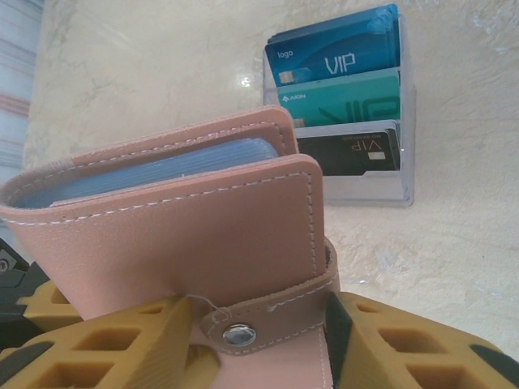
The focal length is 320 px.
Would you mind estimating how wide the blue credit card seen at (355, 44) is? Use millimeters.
About 38 millimeters across.
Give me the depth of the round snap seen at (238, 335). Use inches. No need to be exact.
4 inches, roughly.
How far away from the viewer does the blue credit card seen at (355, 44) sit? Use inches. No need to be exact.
I'd estimate 8 inches.
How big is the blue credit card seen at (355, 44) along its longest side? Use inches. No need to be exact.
Probably 4 inches.
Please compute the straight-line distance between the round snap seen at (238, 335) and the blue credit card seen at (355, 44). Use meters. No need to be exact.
0.20 meters or so.
